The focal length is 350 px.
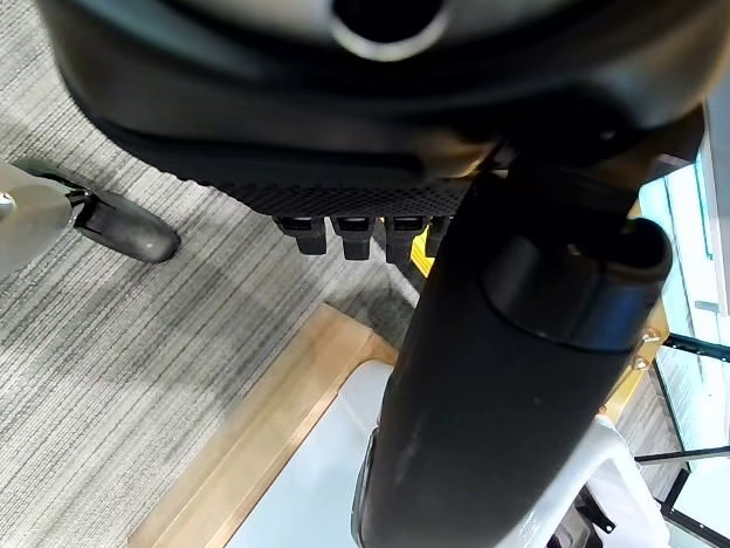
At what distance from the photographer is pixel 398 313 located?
0.75 metres

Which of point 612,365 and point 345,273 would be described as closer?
point 612,365

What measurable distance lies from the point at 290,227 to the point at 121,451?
621 mm

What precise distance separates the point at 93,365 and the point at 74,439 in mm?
116

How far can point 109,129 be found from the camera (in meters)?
0.07

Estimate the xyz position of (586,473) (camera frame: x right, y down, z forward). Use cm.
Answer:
(16.0, 14.5, 24.5)

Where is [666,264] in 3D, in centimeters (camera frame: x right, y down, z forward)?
(5.8, -0.2, 6.6)

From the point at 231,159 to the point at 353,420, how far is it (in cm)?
42.7

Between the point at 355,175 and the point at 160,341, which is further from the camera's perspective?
the point at 160,341

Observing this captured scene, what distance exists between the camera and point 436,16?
4.6cm

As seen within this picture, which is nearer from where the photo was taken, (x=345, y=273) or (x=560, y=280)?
(x=560, y=280)

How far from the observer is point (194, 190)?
541 mm

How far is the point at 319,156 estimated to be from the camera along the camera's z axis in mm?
67

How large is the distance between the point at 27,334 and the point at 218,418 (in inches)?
11.27

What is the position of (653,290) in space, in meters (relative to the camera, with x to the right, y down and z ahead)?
(0.054, 0.003, 0.064)

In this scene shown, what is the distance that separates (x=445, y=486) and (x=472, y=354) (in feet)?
0.14

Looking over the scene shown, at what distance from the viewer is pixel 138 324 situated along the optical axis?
21.30 inches

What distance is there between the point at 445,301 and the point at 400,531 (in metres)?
0.07

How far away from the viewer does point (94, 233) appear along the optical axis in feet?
1.55

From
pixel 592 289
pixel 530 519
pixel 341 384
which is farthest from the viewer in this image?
pixel 341 384

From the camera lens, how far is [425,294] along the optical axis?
0.291 ft

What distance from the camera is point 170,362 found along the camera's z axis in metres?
0.56

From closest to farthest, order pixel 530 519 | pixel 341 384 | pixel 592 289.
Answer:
1. pixel 592 289
2. pixel 530 519
3. pixel 341 384
